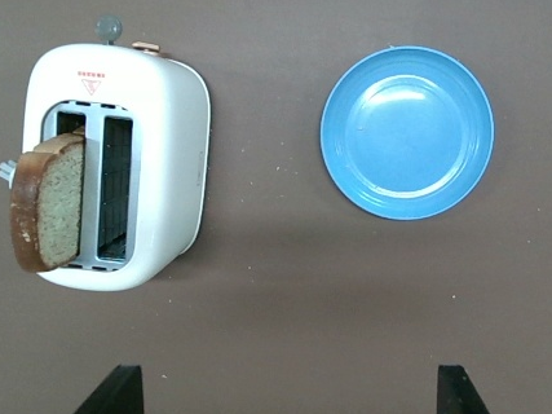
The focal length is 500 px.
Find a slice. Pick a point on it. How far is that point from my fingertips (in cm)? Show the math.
Where the fingertips would meet: at (292, 376), depth ≈ 16.4 cm
Slice: at (48, 184), depth ≈ 38.4 cm
Ahead = object depth - fingertip depth = 38.4 - 16.4 = 22.0 cm
Right of the fingertips ≈ -20.2 cm
Down from the fingertips ≈ -6.4 cm
Straight-line distance = √(ahead² + right² + down²) = √(22.0² + (-20.2)² + (-6.4)²) = 30.5 cm
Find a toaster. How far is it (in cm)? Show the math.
Location: (140, 104)
Edges: (104, 289), (122, 47)
Span in pixels = √((122 - 104)² + (289 - 47)²) = 243 px
Real span ≈ 21.6 cm
Depth = focal length · real span / span in pixels = 500 · 21.6 / 243 = 44.4 cm
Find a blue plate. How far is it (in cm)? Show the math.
Location: (406, 135)
Edges: (321, 133), (493, 133)
Span in pixels = 493 - 321 = 172 px
Real span ≈ 19.7 cm
Depth = focal length · real span / span in pixels = 500 · 19.7 / 172 = 57.3 cm
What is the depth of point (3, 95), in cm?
58.8
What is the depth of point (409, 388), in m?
0.641
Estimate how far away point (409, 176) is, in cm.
59.6
